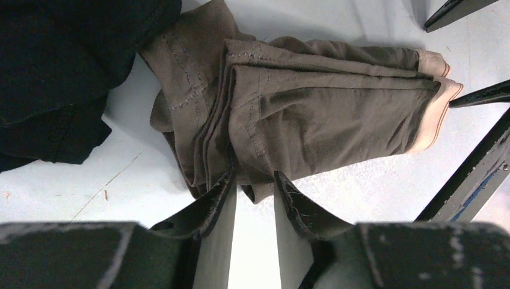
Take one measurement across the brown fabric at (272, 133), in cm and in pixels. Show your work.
True span ≈ 9.5 cm
Edges: (255, 202), (297, 39)
Span in pixels = √((297 − 255)² + (202 − 39)²) = 168 px
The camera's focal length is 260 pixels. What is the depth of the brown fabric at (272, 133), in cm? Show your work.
Depth = focal length × true span ÷ span in pixels = 260 × 9.5 ÷ 168 = 14.7 cm
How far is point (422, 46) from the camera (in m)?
0.22
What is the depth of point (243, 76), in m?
0.11
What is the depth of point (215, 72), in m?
0.12
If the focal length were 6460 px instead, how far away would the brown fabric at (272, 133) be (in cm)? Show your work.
Depth = focal length × true span ÷ span in pixels = 6460 × 9.5 ÷ 168 = 365.3 cm
